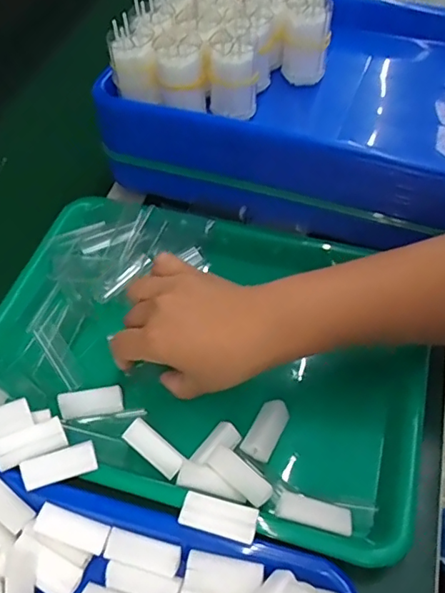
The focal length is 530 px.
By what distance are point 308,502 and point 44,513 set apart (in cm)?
16.6

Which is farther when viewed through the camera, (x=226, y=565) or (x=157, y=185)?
(x=157, y=185)

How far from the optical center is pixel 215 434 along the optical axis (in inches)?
14.71

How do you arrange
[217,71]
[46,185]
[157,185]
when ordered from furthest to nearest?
[46,185] → [157,185] → [217,71]

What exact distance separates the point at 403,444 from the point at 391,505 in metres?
0.044

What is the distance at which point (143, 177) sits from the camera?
1.624 feet

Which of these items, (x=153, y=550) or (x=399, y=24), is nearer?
(x=153, y=550)

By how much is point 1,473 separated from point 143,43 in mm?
340

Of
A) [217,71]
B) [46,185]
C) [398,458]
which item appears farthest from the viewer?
[46,185]

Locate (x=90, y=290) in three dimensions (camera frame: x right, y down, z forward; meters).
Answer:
(-0.108, -0.005, 0.435)

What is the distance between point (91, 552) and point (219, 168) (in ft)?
1.010

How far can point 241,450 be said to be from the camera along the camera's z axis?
0.360 meters

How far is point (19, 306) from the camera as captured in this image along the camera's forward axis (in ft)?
1.424

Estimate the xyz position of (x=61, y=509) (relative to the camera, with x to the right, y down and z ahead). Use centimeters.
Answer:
(-10.2, 13.5, 33.1)

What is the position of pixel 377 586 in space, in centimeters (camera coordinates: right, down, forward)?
(9.5, 17.9, 32.1)

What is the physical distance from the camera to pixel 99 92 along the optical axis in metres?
0.456

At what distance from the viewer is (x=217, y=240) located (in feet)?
1.551

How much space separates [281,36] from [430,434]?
0.355 m

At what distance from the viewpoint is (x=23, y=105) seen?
1448 millimetres

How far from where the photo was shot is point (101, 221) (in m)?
0.477

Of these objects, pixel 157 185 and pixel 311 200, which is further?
pixel 157 185

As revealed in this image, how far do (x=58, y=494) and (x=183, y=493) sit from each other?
0.263 feet

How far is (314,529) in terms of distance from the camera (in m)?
0.321
